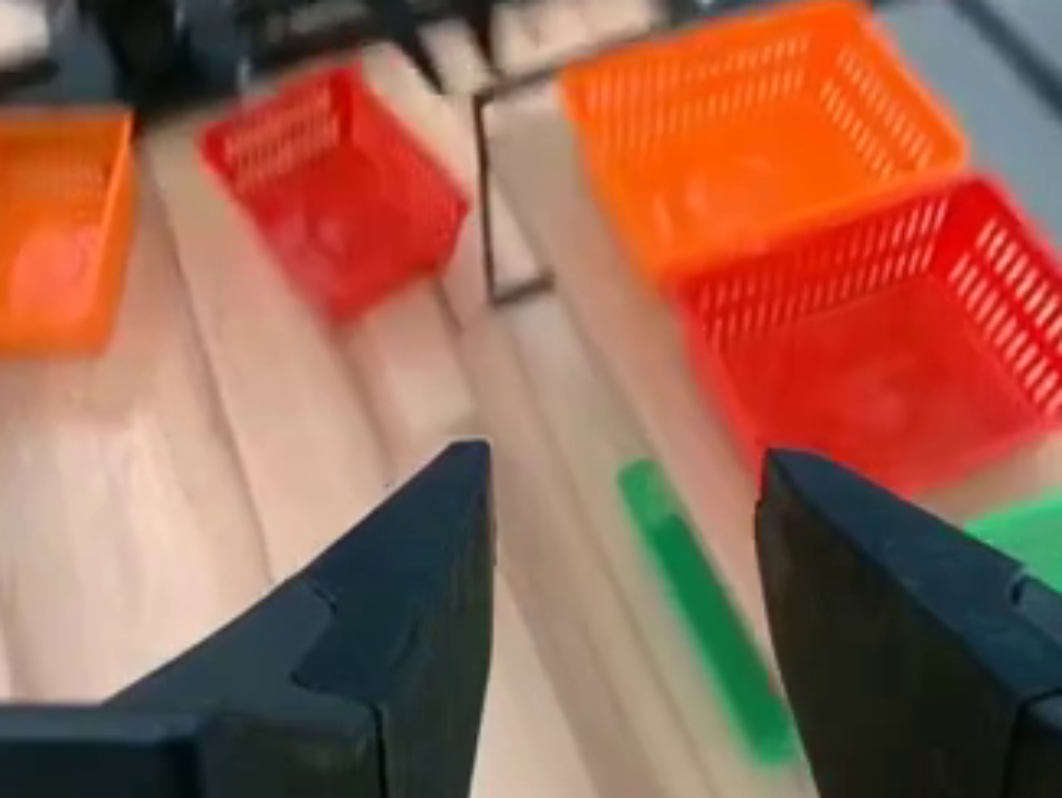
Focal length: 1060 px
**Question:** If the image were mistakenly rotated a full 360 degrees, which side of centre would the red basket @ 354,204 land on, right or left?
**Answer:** Left

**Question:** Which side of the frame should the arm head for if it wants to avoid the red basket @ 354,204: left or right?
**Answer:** Right

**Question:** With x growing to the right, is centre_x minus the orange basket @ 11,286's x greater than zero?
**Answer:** Yes

